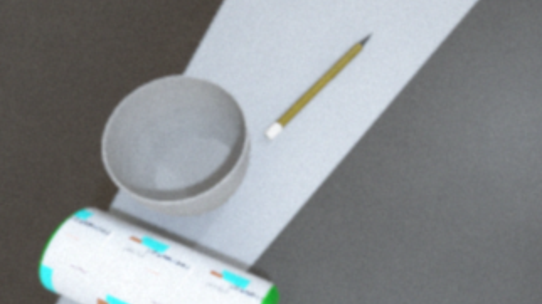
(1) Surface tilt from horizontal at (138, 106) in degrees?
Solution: 86 degrees
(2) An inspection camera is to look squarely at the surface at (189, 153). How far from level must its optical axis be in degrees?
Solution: 90 degrees
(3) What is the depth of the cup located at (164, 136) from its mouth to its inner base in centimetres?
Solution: 5.9 cm
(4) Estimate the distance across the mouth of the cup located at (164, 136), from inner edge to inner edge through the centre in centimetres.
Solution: 8.6 cm
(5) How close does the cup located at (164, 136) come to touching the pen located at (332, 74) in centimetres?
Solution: 2.3 cm
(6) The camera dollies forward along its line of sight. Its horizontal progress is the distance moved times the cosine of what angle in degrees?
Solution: 64 degrees
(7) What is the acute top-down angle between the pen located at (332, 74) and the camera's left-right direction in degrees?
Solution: 47 degrees
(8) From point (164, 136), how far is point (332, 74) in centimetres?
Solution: 13.8 cm
